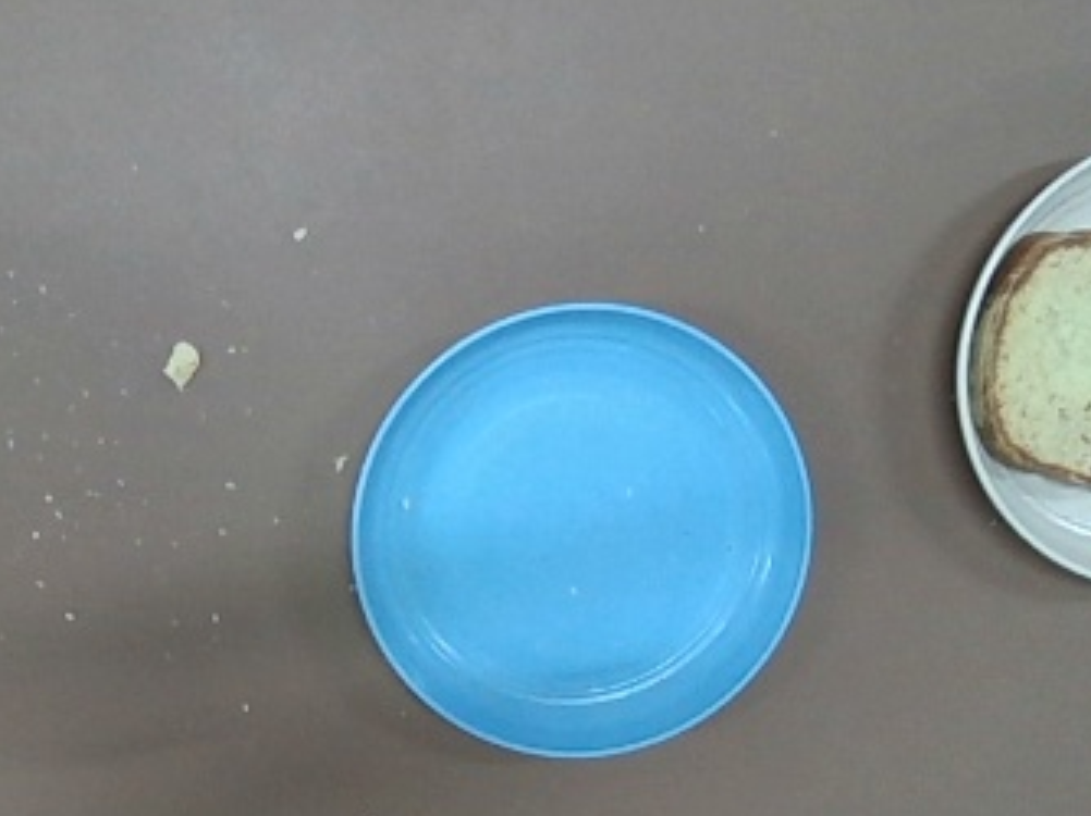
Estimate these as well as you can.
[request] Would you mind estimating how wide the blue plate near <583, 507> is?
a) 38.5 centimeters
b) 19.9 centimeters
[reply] b)
